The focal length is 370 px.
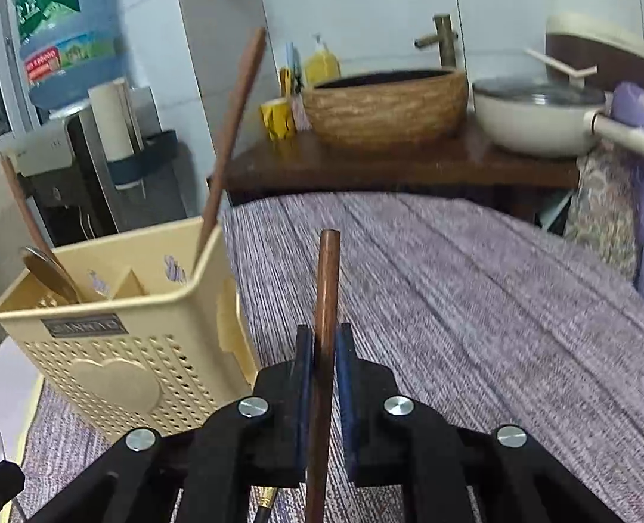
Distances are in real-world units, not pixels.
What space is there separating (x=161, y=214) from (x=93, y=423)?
0.770 meters

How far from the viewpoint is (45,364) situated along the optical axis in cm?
16.1

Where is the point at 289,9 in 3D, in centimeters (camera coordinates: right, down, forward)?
(-9.9, -76.5, 92.4)

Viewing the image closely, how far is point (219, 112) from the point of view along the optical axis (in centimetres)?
83.6

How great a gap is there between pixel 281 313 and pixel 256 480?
285 millimetres

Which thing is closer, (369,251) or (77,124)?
(369,251)

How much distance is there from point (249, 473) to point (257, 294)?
0.320 meters

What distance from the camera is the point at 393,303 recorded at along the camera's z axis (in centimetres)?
33.6

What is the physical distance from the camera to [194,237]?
194 mm

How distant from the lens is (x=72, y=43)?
0.569 m

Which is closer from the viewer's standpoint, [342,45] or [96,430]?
[96,430]

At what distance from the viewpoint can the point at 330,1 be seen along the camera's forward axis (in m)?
0.875

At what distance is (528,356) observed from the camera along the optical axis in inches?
9.84

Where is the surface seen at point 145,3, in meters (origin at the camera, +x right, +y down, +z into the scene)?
(-0.431, -0.621, 0.649)

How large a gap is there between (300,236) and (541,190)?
0.470 metres

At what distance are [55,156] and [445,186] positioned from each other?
82.1 centimetres

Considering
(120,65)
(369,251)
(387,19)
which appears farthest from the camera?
(387,19)

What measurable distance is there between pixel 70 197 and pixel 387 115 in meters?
0.725

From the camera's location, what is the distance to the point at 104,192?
0.705 metres

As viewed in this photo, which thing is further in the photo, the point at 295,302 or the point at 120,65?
the point at 120,65

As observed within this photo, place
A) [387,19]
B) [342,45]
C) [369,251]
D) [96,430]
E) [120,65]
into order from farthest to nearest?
[342,45] → [387,19] → [120,65] → [369,251] → [96,430]

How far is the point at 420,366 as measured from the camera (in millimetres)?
269

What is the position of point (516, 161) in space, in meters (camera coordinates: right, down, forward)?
(0.353, -0.177, 0.579)
